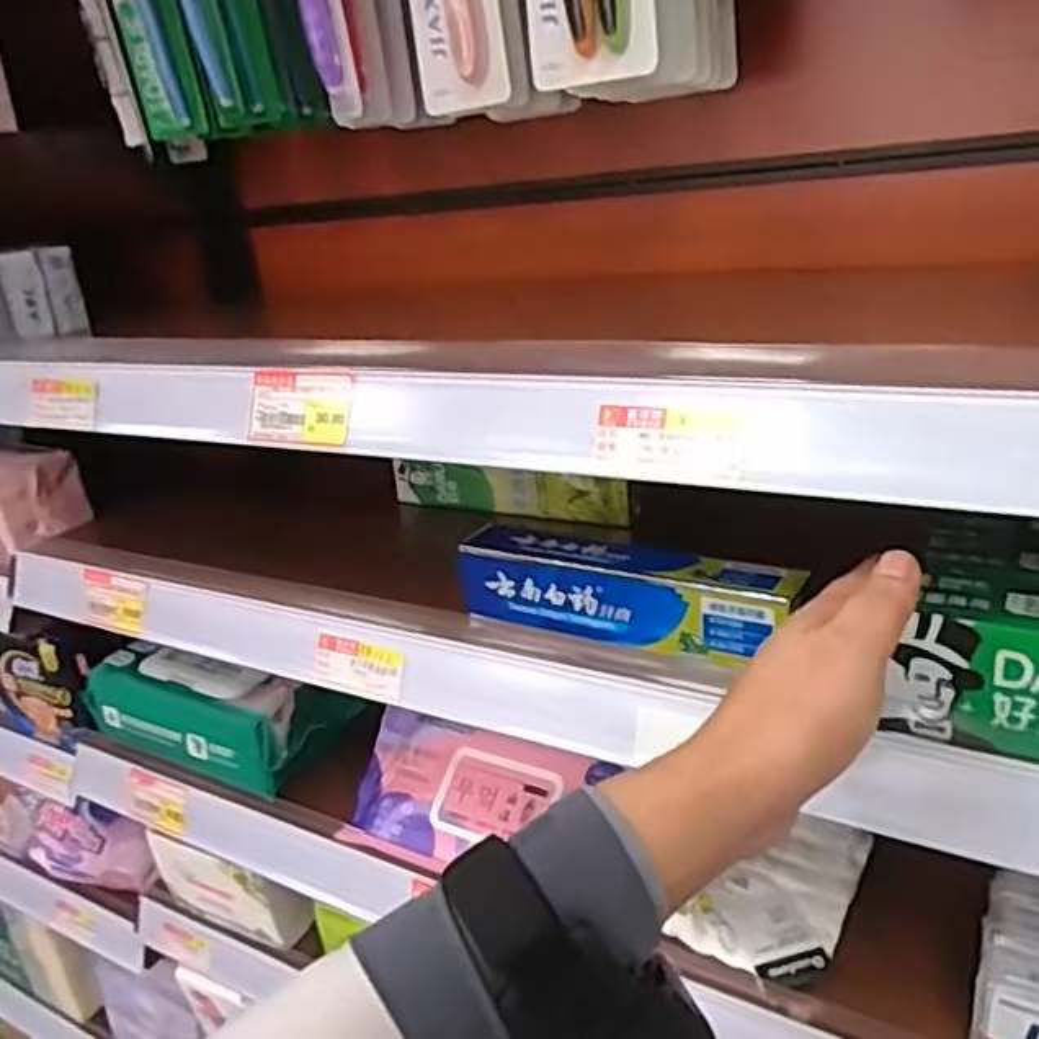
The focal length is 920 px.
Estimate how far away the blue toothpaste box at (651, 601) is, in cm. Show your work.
Opposite edges: (456, 560), (788, 614)
True span ≈ 17.3 cm
Span in the image = √((788 - 456)² + (614 - 560)²) = 336 px
Distance = focal length · true span / span in the image = 920 · 17.3 / 336 = 47.4 cm
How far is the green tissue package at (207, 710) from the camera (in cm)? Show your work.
Opposite edges: (87, 679), (331, 746)
True span ≈ 20.0 cm
Span in the image = √((331 - 87)² + (746 - 679)²) = 253 px
Distance = focal length · true span / span in the image = 920 · 20.0 / 253 = 72.7 cm
